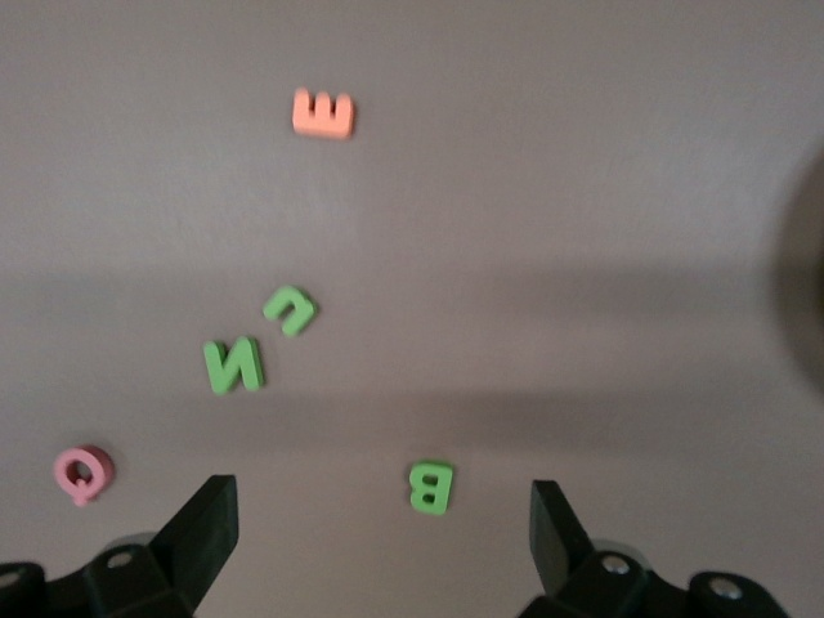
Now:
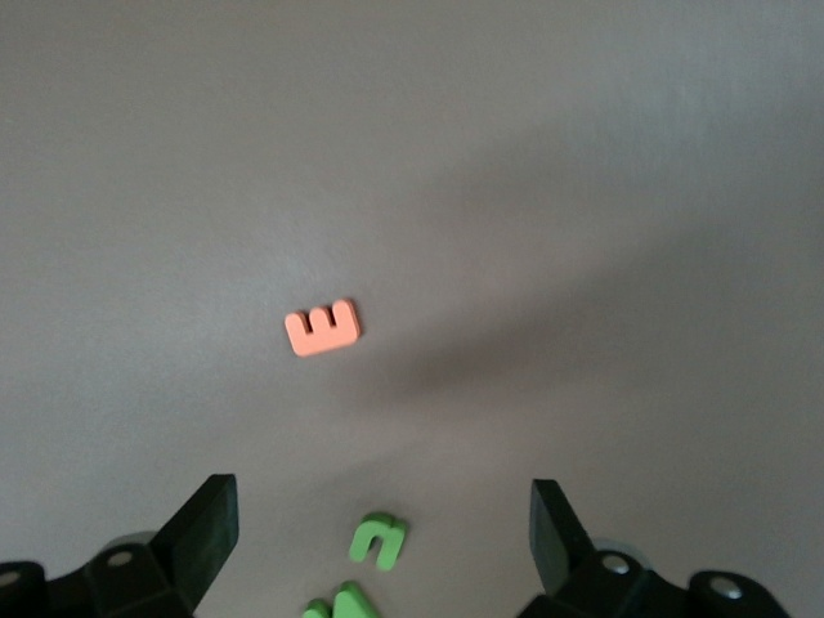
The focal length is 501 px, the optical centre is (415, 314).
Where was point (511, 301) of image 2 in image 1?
[479, 159]
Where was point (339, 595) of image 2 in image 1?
[244, 343]
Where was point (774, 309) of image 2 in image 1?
[674, 251]
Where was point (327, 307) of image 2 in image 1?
[333, 98]
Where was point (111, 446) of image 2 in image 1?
[109, 145]
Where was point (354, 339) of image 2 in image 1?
[344, 137]
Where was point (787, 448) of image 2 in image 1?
[639, 367]
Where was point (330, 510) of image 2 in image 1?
[265, 272]
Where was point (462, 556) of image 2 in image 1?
[355, 354]
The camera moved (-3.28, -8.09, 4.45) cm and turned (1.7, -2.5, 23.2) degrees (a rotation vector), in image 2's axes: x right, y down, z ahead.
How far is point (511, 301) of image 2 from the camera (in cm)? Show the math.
Same point in image 1: (479, 159)
Lens distortion: small
Without the rotation = (479, 159) rotated by (-1.7, 2.5, -23.2) degrees = (437, 157)
Parallax in y = 157 − 301 = -144 px
Pixels from centre = 157 − 314 = -157 px
Depth = (focal length × move down − pixels from centre × move ahead) / parallax = (501 × (-8.09) − (-157) × 4.45) / (-144) = (-4053.09 − (-698.65)) / (-144) = -3354.44 / (-144) = 23.3 cm
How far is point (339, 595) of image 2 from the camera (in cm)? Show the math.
Same point in image 1: (244, 343)
Lens distortion: small
Without the rotation = (244, 343) rotated by (-1.7, 2.5, -23.2) degrees = (295, 417)
Parallax in y = 417 − 595 = -178 px
Pixels from centre = 417 − 314 = 103 px
Depth = (focal length × move down − pixels from centre × move ahead) / parallax = (501 × (-8.09) − 103 × 4.45) / (-178) = (-4053.09 − 458.35) / (-178) = -4511.44 / (-178) = 25.3 cm
